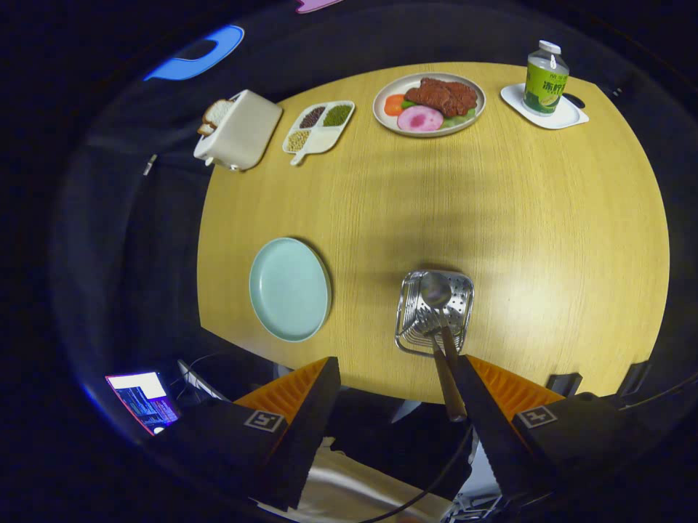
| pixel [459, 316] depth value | 27.9 cm. |
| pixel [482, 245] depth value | 27.8 cm. |
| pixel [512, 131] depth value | 25.1 cm. |
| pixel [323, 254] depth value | 40.5 cm. |
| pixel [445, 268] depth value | 30.3 cm. |
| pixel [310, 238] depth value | 42.4 cm. |
